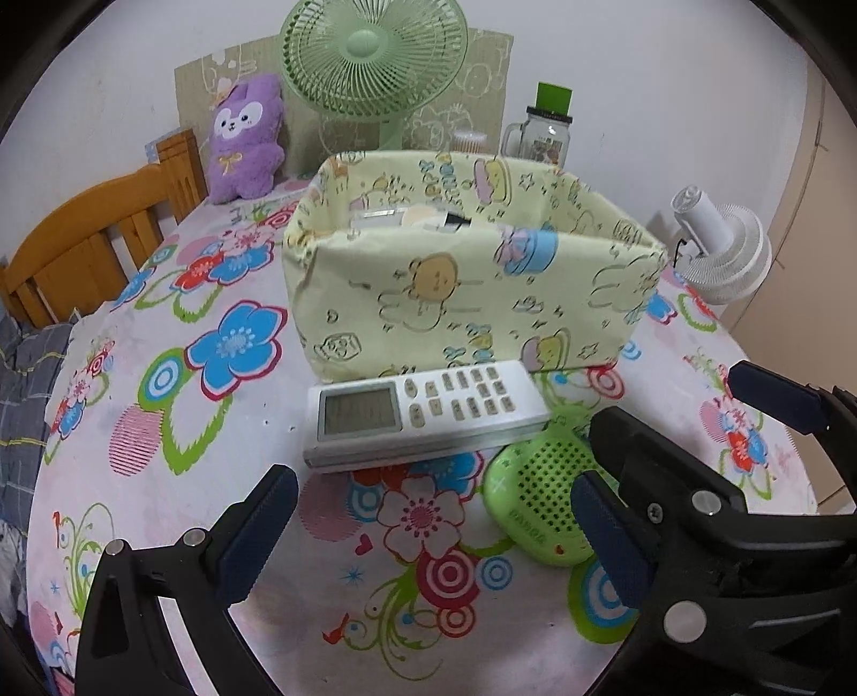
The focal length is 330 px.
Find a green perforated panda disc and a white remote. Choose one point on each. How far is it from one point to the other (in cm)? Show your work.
Green perforated panda disc: at (528, 482), depth ~ 15.1 cm
White remote: at (403, 419), depth ~ 15.0 cm
Gap in the image plane ~ 6.9 cm
Depth gap = 15.1 - 15.0 = 0.1 cm
Straight-line distance = sqrt(gap in the image plane**2 + depth gap**2) = sqrt(6.9**2 + 0.1**2) = 6.9 cm
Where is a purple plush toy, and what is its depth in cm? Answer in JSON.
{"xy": [245, 160], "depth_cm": 35.3}
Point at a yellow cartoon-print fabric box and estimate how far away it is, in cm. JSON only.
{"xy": [549, 281], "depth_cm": 14.0}
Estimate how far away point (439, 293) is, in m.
0.136
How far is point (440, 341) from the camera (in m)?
0.164
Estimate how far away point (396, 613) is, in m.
0.115
